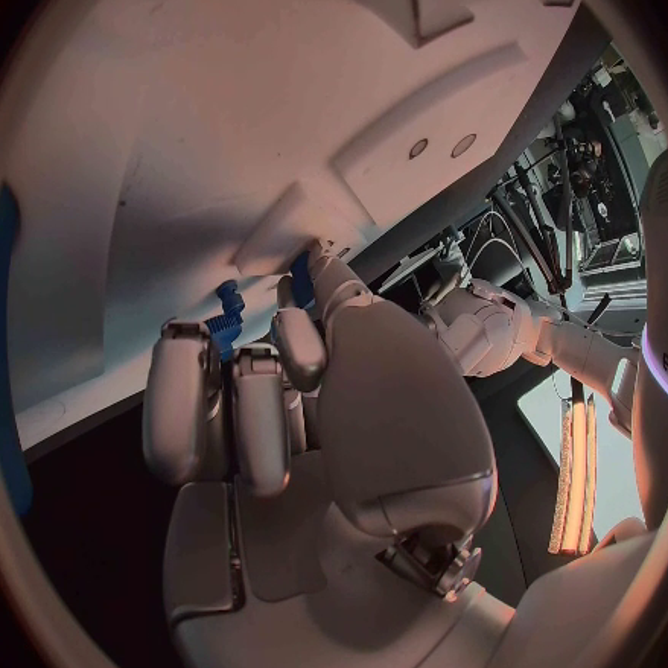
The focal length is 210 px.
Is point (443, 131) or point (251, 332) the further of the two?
point (251, 332)

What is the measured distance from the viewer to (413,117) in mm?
65

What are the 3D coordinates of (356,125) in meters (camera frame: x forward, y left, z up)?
(0.065, -0.009, 0.066)

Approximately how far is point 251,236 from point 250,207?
0.057ft

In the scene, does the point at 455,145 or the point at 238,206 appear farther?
the point at 455,145

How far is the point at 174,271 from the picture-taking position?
0.238ft

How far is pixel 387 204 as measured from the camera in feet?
0.452

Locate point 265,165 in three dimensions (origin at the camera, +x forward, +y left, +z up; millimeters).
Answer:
(61, 24, 47)

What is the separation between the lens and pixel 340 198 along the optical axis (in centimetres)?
10.7

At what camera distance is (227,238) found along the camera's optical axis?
0.081 m

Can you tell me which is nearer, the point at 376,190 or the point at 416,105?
the point at 416,105

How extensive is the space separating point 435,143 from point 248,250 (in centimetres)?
11.3

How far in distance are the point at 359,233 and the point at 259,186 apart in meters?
0.112

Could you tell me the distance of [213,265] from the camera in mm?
91

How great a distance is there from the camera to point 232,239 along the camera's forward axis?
0.084 meters

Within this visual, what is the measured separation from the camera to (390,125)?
68 mm

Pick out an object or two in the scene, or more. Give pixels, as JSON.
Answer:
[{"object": "board", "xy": [207, 117]}]
